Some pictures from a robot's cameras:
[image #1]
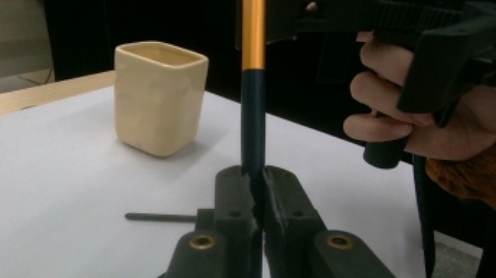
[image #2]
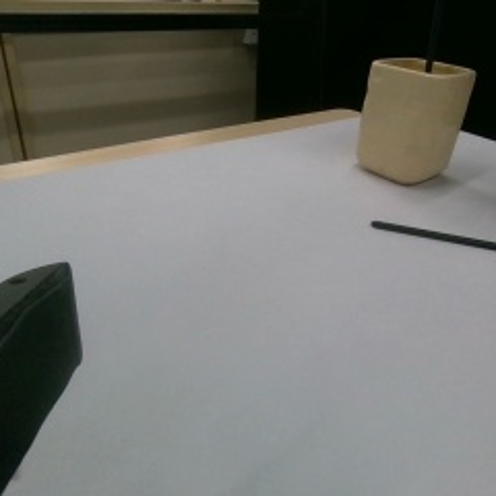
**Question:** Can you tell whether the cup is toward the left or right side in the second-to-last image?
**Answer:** Left

